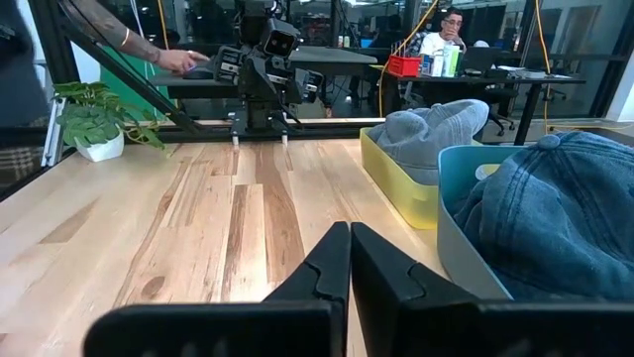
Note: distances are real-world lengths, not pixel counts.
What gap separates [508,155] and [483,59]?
2.824m

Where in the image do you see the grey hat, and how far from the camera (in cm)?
(436, 130), 47.1 cm

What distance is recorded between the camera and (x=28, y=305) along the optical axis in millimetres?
288

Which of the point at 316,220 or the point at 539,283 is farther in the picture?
the point at 316,220

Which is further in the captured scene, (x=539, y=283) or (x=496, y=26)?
(x=496, y=26)

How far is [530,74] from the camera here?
282.8cm

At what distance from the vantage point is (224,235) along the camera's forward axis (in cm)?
39.6

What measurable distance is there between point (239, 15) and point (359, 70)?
2.345ft

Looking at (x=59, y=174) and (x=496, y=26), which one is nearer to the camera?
(x=59, y=174)

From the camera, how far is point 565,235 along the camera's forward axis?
23.2cm

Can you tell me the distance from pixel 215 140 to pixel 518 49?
4150 mm

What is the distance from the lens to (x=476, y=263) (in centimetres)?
25.6

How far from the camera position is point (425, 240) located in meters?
0.402

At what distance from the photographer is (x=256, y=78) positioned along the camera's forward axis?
0.501 m

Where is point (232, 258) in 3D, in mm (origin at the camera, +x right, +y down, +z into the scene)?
(-102, 88, 358)

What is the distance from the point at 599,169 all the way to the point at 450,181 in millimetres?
133

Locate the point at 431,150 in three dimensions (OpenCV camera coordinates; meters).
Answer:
(0.155, -0.042, 0.462)

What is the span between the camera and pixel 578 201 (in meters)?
0.255
